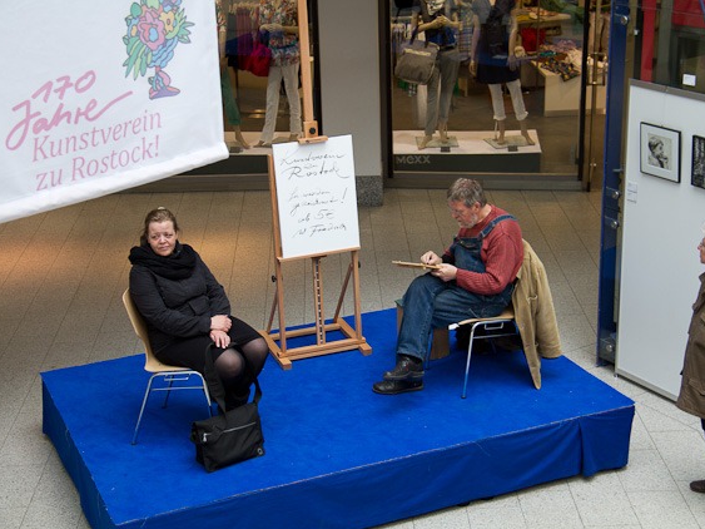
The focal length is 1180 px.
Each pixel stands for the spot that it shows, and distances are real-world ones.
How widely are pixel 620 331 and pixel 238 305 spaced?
2.62 metres

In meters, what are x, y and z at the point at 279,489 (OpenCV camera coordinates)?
(-0.32, 0.99, 5.17)

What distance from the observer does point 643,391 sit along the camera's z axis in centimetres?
664

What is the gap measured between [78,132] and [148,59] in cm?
49

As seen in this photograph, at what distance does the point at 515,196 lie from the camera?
33.9ft

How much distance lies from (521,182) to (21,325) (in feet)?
15.5

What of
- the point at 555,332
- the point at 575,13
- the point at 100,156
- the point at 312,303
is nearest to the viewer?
the point at 100,156

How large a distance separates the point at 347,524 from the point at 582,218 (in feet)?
16.1

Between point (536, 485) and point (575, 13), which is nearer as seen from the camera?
point (536, 485)

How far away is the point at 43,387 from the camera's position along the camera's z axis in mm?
6331

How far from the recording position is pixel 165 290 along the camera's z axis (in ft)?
18.7

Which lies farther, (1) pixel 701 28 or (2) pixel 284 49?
(2) pixel 284 49

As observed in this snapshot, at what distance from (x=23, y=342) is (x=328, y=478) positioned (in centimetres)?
309

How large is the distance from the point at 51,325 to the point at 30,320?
197 mm

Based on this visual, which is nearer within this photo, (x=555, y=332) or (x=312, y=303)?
(x=555, y=332)

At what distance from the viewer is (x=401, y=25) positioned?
10.2m

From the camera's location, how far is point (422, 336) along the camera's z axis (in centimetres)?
593

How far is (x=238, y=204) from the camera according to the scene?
33.5 ft

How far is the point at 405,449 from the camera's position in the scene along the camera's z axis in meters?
5.45

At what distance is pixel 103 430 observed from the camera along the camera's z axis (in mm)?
5798

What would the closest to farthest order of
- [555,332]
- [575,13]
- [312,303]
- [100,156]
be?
[100,156]
[555,332]
[312,303]
[575,13]

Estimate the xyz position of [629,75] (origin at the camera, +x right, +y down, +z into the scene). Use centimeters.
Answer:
(156, -107, 664)

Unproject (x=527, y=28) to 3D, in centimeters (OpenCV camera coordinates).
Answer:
(151, -203, 1011)
